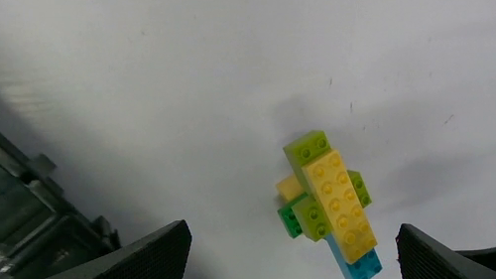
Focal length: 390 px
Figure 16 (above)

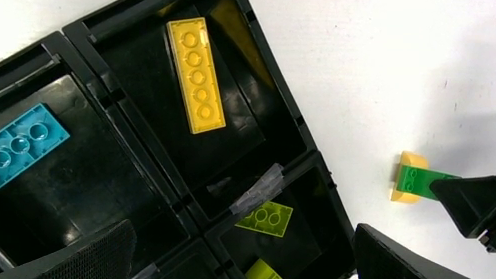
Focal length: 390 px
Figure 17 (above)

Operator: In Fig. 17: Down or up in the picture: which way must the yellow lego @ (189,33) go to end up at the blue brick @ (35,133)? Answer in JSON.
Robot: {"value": "down"}
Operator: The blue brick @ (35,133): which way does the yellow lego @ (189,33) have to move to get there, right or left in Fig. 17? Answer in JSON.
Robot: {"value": "left"}
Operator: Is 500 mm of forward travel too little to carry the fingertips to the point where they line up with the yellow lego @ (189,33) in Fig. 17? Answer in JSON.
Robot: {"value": false}
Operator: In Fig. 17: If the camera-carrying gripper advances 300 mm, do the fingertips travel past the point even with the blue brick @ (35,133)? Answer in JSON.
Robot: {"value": true}
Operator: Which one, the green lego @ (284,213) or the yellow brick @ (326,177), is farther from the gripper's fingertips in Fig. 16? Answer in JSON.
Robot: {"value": "green lego"}
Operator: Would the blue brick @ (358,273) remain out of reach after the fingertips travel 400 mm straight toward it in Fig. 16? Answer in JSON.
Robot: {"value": false}
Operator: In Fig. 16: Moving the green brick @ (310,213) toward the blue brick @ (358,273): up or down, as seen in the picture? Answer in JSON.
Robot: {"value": "down"}
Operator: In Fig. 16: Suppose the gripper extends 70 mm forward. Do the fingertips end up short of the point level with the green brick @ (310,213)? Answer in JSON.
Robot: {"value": true}
